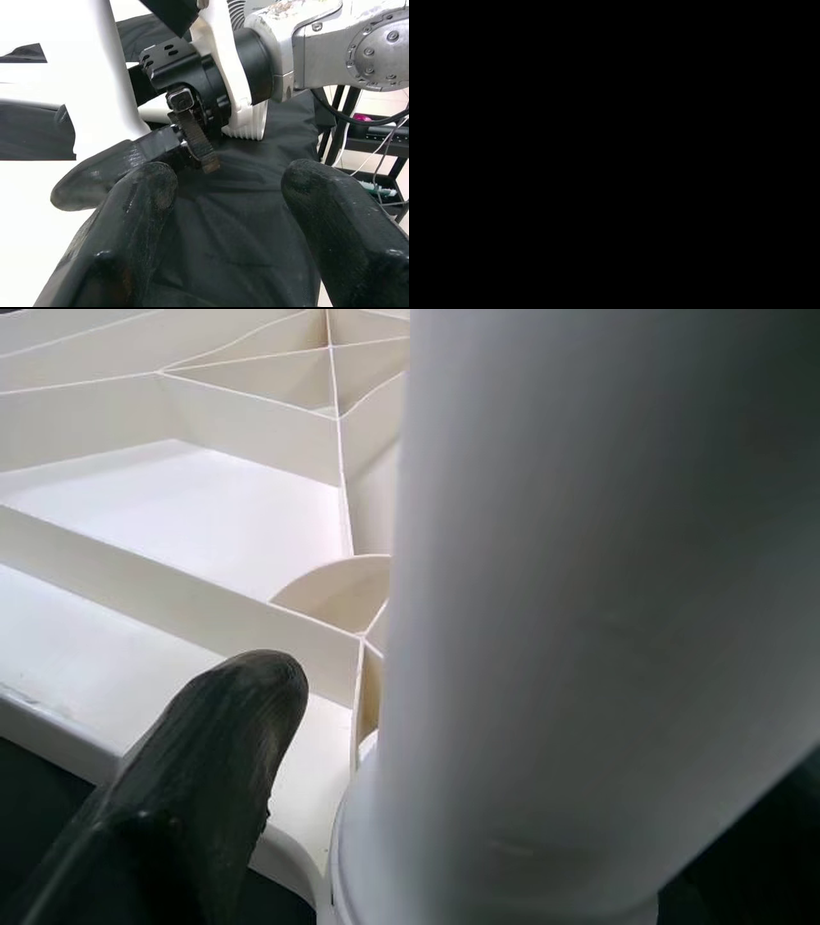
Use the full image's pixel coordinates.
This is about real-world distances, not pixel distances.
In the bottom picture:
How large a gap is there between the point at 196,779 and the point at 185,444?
9.43 inches

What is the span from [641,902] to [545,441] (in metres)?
0.06

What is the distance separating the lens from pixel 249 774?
0.06 metres

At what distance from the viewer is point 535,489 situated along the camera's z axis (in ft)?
0.17

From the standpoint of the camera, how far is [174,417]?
25.3 cm

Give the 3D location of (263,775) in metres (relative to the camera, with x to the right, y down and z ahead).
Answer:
(-0.020, 0.022, 0.068)

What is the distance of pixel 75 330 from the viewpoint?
284mm

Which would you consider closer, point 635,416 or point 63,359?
point 635,416

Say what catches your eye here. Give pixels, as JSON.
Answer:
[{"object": "leg", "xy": [588, 605]}]

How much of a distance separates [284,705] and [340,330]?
0.31 meters

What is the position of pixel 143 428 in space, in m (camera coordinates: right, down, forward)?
(-0.130, -0.088, 0.250)

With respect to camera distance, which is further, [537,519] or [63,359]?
[63,359]

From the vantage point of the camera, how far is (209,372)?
0.26 metres

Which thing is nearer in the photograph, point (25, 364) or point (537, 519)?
point (537, 519)

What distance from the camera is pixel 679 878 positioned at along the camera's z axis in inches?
2.37

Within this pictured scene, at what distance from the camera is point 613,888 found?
0.216 feet

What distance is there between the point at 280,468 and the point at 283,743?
0.19 meters

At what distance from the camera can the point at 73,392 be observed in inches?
9.06
